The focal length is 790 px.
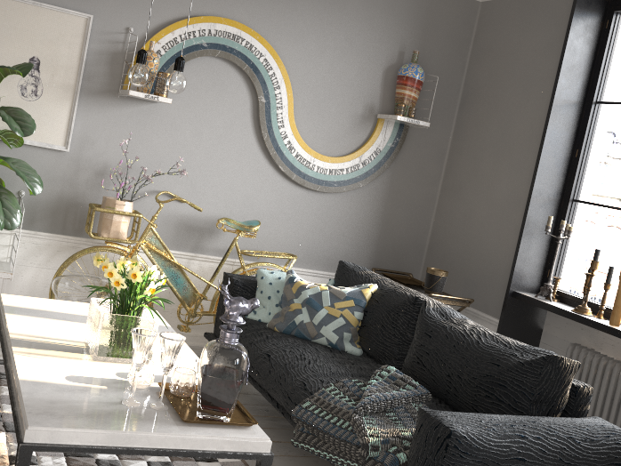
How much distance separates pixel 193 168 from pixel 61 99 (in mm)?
906

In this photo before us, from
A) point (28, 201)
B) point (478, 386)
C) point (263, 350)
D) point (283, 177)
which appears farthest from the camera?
point (283, 177)

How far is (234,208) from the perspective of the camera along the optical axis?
198 inches

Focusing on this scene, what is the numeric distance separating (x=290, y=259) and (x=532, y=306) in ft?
4.96

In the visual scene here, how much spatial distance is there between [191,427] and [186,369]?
1.00 ft

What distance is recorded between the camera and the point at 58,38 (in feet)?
14.4

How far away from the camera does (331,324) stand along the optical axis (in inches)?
158

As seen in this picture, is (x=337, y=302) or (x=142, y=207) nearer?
(x=337, y=302)

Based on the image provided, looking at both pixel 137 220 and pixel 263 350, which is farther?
pixel 137 220

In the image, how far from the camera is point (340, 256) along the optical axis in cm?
542

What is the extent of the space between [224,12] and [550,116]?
2.04 m

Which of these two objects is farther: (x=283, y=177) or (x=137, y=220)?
(x=283, y=177)

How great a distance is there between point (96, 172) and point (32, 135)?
0.43 meters

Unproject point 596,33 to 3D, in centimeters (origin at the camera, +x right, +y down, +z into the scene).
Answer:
(168, -118, 475)

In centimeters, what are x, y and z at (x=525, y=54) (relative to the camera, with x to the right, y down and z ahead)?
(135, -112, 504)

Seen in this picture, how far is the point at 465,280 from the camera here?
5.26 meters

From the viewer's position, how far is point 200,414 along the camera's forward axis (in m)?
2.36

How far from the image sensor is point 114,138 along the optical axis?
4.64 metres

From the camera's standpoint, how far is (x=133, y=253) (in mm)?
4573

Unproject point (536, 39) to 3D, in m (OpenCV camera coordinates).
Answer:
(1.40, -1.20, 4.97)

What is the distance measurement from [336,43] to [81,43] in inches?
65.0

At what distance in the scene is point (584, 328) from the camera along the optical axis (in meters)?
4.68

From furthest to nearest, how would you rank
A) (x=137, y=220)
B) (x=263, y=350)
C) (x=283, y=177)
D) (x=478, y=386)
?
1. (x=283, y=177)
2. (x=137, y=220)
3. (x=263, y=350)
4. (x=478, y=386)
